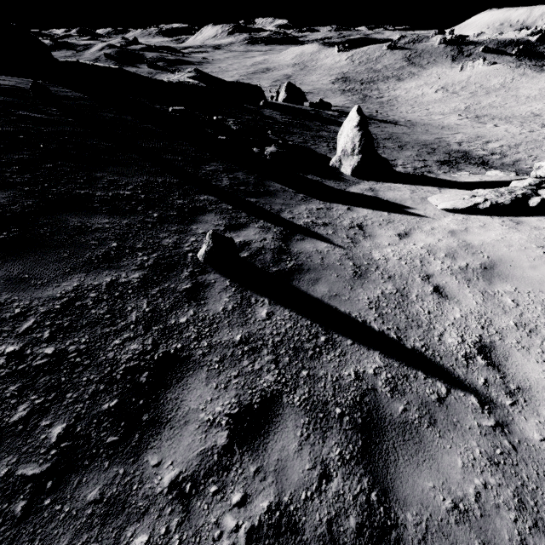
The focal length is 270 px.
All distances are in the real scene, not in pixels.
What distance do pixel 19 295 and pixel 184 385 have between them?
2255mm

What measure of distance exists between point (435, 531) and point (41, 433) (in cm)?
318

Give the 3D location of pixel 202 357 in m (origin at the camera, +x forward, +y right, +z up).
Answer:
(3.04, -0.79, -0.95)

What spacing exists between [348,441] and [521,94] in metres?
73.4

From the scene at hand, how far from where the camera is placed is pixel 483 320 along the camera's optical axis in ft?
13.9

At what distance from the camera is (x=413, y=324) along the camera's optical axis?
416 centimetres

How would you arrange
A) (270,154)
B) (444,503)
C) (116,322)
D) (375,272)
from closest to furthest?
(444,503), (116,322), (375,272), (270,154)

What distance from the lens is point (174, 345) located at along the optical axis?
3.11 metres

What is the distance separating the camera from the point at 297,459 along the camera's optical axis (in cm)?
237

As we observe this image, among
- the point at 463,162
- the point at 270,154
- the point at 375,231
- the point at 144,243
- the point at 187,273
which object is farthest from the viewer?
the point at 463,162

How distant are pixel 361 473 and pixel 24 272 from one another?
14.4ft

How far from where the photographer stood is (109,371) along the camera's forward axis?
2686 millimetres

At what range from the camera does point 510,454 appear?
271cm

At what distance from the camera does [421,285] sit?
16.3 feet

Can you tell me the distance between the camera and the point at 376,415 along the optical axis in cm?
283

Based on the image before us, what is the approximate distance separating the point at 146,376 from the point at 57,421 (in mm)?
733

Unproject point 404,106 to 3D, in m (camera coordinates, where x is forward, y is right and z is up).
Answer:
(55.72, 26.90, 33.87)

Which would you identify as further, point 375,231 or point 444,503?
point 375,231

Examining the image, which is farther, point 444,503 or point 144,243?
point 144,243

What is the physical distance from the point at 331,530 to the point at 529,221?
28.3ft

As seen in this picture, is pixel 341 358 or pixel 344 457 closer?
pixel 344 457

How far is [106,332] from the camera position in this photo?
303cm

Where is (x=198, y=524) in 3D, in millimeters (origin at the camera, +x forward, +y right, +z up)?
(1922, -520, -1781)
